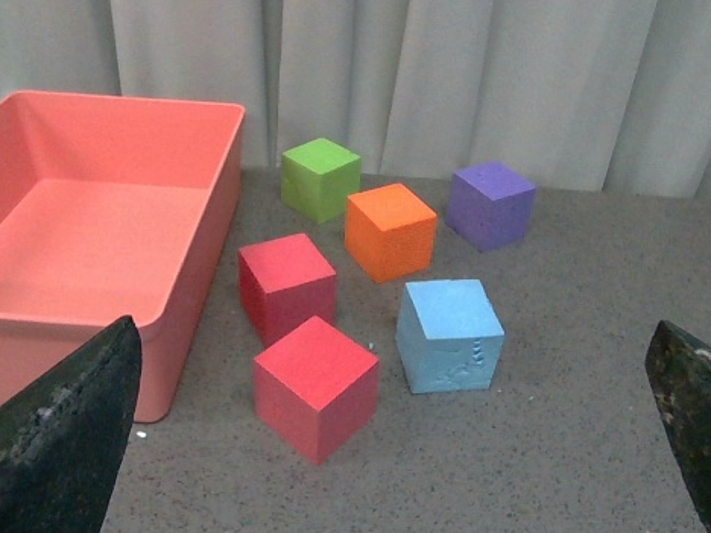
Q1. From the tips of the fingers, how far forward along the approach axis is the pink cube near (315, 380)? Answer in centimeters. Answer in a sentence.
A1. Ignoring sideways offset, the pink cube near (315, 380) is ahead of the fingertips along the gripper's axis by 20.3 centimeters.

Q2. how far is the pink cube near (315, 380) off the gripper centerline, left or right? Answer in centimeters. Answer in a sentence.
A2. The lateral move that lines the hand up with the pink cube near (315, 380) is 2.1 centimeters to the left.

